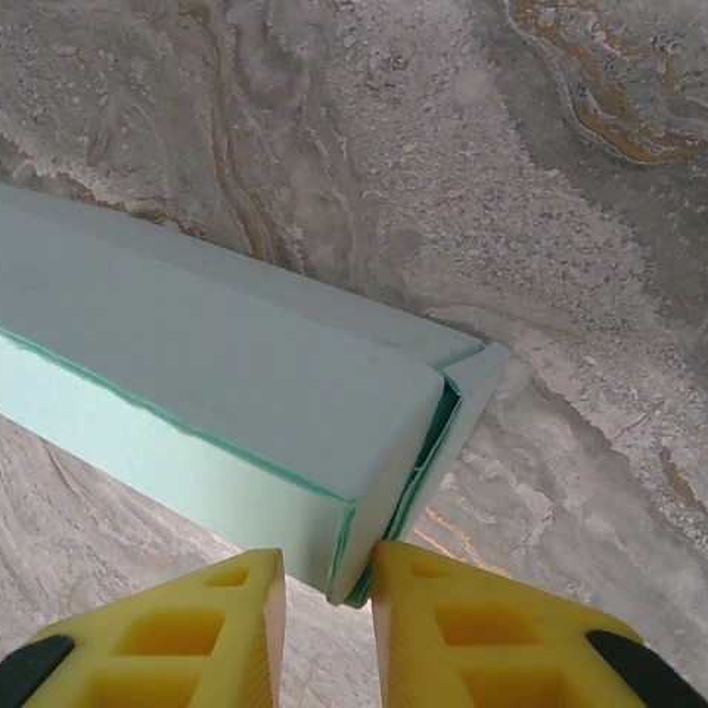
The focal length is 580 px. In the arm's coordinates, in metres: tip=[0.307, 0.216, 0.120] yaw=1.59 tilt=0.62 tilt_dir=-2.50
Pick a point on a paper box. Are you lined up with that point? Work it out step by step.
Paper box: pixel (145, 370)
Where the gripper would land if it went straight down: (328, 572)
Gap right in the picture ≈ -0.032 m
Gap up in the picture ≈ 0.034 m
Picture right, in the arm's axes = (cos(yaw), sin(yaw)) = (cos(1.59), sin(1.59)) = (-0.019, 1.000)
Picture up, in the arm's axes = (-sin(yaw), cos(yaw)) = (-1.000, -0.019)
Move = gap right · picture right + gap up · picture up = -0.032 · (-0.019, 1.000) + 0.034 · (-1.000, -0.019) = (-0.033, -0.033) m
New position = tip + move = (0.307, 0.216) + (-0.033, -0.033) = (0.274, 0.183) m
Length of the move = √((-0.033)² + (-0.033)²) = 0.047 m
Lined up (within 0.02 m)? 0.047 ≥ 0.02, so no
